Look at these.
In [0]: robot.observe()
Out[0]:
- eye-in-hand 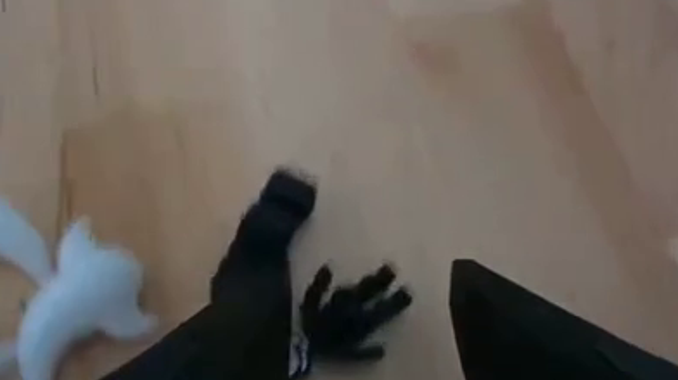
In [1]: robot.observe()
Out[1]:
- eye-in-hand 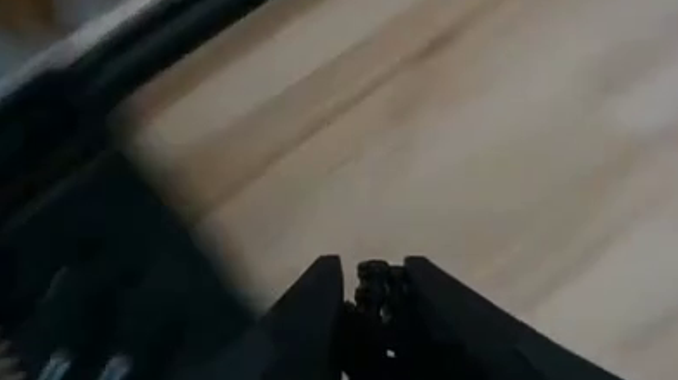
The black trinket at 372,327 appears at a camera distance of 9.8 cm.
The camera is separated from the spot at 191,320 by 22.7 cm.
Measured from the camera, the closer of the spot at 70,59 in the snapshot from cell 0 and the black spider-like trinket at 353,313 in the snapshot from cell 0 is the black spider-like trinket at 353,313 in the snapshot from cell 0.
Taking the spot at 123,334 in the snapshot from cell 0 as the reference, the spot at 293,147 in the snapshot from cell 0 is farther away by 2.5 cm.
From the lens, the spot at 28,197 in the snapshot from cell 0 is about 13.0 cm away.
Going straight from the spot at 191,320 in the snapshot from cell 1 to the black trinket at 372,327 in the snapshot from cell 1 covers 14.8 cm.
